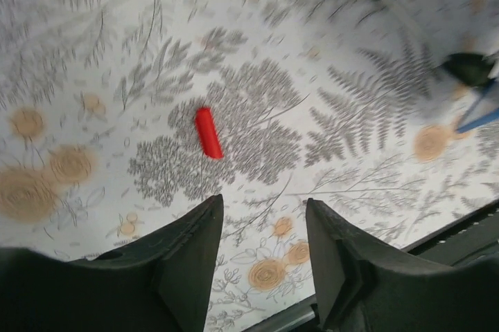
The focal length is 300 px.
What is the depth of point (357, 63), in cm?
25.8
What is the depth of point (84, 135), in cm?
22.1
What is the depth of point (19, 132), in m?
0.210
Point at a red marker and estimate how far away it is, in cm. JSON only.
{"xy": [205, 124], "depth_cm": 23.5}
